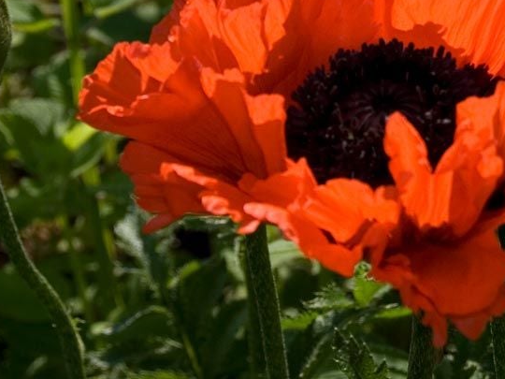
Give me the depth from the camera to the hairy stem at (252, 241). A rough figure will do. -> Around 56 cm.
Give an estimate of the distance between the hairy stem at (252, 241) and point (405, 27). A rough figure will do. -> Around 7 cm.
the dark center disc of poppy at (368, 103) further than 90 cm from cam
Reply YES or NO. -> NO.
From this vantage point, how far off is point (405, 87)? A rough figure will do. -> Around 51 cm.
